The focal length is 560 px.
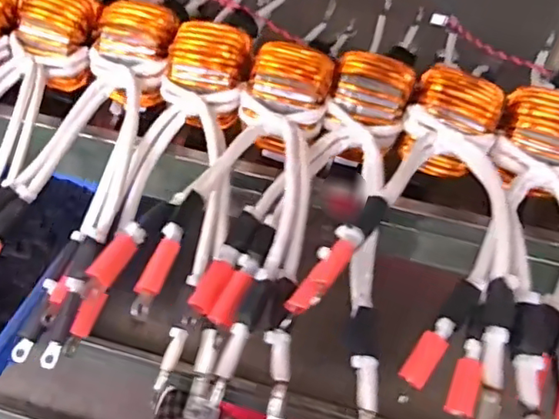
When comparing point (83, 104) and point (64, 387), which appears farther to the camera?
point (64, 387)

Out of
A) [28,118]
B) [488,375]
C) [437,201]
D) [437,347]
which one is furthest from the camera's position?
[437,201]

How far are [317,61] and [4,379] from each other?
99.2 cm

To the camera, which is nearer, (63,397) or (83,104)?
(83,104)

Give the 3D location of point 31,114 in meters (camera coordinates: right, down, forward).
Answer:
(-0.198, -0.075, 0.432)

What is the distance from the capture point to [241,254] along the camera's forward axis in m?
0.362

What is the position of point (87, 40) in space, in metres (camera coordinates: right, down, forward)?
(-0.166, -0.146, 0.474)

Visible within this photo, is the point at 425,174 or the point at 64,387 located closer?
the point at 425,174

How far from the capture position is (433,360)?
35.6 centimetres

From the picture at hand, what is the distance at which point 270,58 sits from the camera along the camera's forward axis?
0.459 metres

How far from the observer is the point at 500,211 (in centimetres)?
36.9

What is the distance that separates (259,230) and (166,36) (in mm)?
196

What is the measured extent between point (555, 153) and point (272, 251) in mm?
248

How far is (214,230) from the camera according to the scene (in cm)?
40.3

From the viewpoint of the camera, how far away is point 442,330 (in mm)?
364

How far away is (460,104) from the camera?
47.1cm

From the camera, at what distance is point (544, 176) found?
43.4 cm

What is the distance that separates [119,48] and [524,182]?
341 millimetres

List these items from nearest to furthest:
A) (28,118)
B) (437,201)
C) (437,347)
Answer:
(437,347) < (28,118) < (437,201)

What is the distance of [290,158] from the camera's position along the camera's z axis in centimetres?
40.0

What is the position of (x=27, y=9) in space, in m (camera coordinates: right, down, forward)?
(-0.221, -0.175, 0.475)

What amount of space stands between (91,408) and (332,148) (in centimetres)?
99.4
